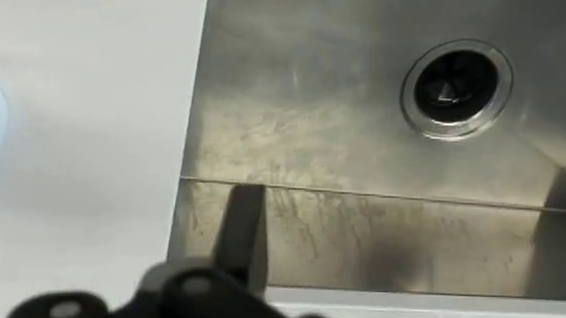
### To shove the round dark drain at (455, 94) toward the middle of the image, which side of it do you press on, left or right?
right

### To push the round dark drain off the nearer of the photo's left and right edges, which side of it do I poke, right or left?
left

